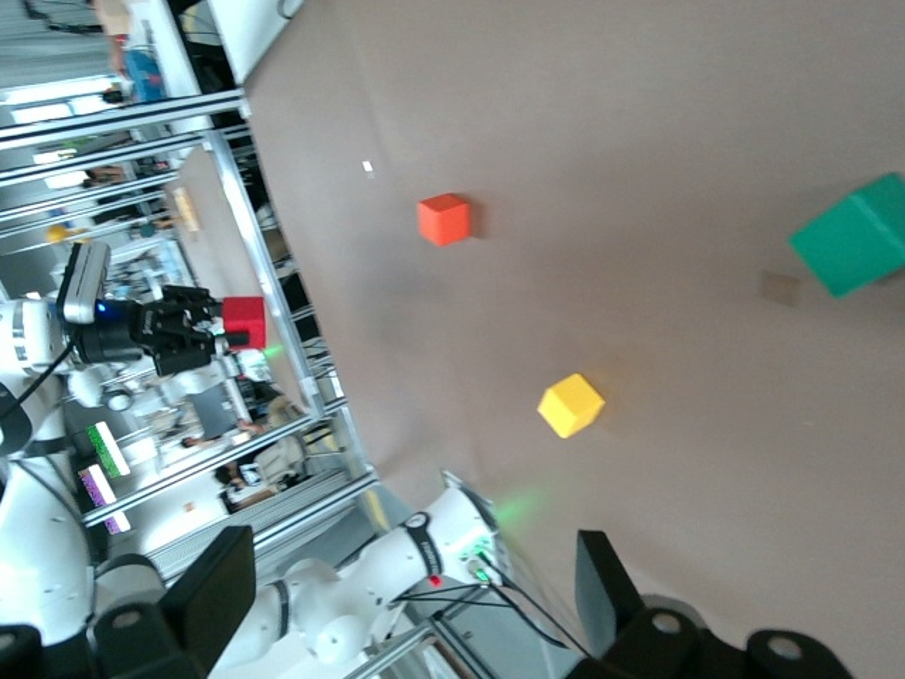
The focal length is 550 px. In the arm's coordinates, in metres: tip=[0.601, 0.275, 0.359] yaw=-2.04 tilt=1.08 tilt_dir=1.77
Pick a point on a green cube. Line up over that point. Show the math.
Green cube: at (853, 246)
Where the gripper would land: right of the image
Offset right in the image ≈ -0.017 m
Offset up in the image ≈ -0.012 m
Image right, in the arm's axes = (cos(yaw), sin(yaw)) = (cos(-2.04), sin(-2.04)) = (-0.452, -0.892)
Image up, in the arm's axes = (-sin(yaw), cos(yaw)) = (0.892, -0.452)
Move = offset right × image right + offset up × image up = -0.017 × (-0.452, -0.892) + (-0.012) × (0.892, -0.452) = (-0.003, 0.021) m
Goal = tip + move = (0.601, 0.275) + (-0.003, 0.021) = (0.598, 0.296) m
Length of the move = √((-0.003)² + 0.021²) = 0.021 m
Lined up to begin with (within 0.02 m)? 0.021 ≥ 0.02, so no
